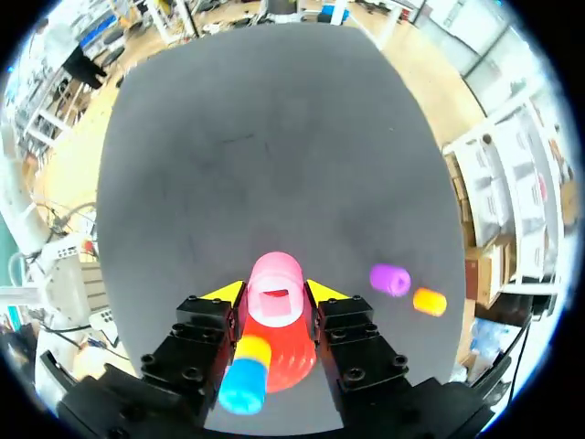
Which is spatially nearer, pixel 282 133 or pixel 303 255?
pixel 303 255

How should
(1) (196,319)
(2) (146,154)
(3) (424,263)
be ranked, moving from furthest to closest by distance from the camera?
1. (2) (146,154)
2. (3) (424,263)
3. (1) (196,319)

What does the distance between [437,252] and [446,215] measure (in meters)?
0.07

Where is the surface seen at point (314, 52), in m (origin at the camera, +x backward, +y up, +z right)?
(-0.286, 0.326, 0.067)

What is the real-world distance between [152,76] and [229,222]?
1.334ft

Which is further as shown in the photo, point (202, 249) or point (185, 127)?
point (185, 127)

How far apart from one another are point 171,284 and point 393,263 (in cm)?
32.0

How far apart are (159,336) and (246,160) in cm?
31.3

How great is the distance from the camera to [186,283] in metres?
0.23

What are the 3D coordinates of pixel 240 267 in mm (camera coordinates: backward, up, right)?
(-237, -69, -52)

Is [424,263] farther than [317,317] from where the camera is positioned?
Yes

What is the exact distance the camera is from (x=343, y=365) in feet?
0.18

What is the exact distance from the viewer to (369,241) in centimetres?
24.1

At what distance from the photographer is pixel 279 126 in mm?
262

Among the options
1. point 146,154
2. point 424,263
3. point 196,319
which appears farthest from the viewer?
point 146,154

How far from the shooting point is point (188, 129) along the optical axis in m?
0.26

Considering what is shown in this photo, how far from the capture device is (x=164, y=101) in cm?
27.2

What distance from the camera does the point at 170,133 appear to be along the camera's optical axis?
0.861ft

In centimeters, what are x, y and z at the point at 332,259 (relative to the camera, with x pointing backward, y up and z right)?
(-23.8, -5.9, 6.5)

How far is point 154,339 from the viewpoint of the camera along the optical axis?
0.22 metres

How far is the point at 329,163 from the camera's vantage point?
0.837ft

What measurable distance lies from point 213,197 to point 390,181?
255 mm

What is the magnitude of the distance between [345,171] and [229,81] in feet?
0.83
